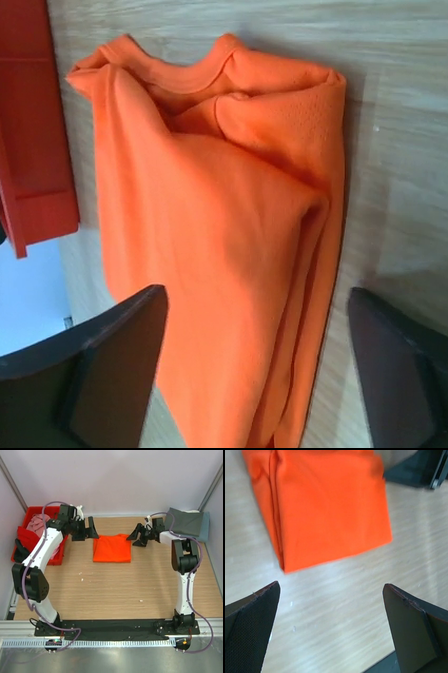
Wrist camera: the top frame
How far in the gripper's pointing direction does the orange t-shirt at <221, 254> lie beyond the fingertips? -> 2 centimeters
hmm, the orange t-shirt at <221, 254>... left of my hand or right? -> left
